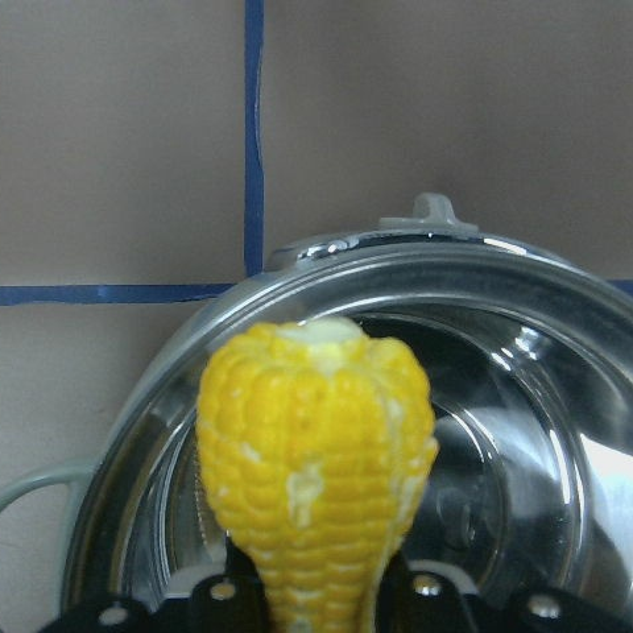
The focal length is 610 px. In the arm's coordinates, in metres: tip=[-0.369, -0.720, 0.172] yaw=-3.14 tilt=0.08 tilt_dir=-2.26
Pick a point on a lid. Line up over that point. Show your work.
Lid: at (501, 517)
Going straight down, the gripper lands at: (305, 537)
Gap right in the image: about 0.101 m
Gap up in the image: about -0.037 m, ignoring height (the point only appears above the landing spot because of the viewpoint)
Image right, in the arm's axes = (cos(yaw), sin(yaw)) = (cos(-3.14), sin(-3.14)) = (-1.000, -0.002)
Image up, in the arm's axes = (-sin(yaw), cos(yaw)) = (0.002, -1.000)
Move = gap right * image right + gap up * image up = 0.101 * (-1.000, -0.002) + (-0.037) * (0.002, -1.000) = (-0.101, 0.037) m
New position = tip + move = (-0.369, -0.720) + (-0.101, 0.037) = (-0.470, -0.683) m
Length of the move = sqrt((-0.101)^2 + 0.037^2) = 0.108 m
Already lined up (within 0.02 m)? 0.108 >= 0.02, so no
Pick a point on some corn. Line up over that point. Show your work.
Corn: at (317, 445)
Going straight down, the gripper lands at: (305, 537)
Gap right in the image: about -0.002 m
Gap up in the image: about 0.034 m
Image right, in the arm's axes = (cos(yaw), sin(yaw)) = (cos(-3.14), sin(-3.14)) = (-1.000, -0.002)
Image up, in the arm's axes = (-sin(yaw), cos(yaw)) = (0.002, -1.000)
Move = gap right * image right + gap up * image up = -0.002 * (-1.000, -0.002) + 0.034 * (0.002, -1.000) = (0.002, -0.034) m
New position = tip + move = (-0.369, -0.720) + (0.002, -0.034) = (-0.367, -0.754) m
Length of the move = sqrt(0.002^2 + (-0.034)^2) = 0.034 m
Already lined up (within 0.02 m)? 0.034 >= 0.02, so no
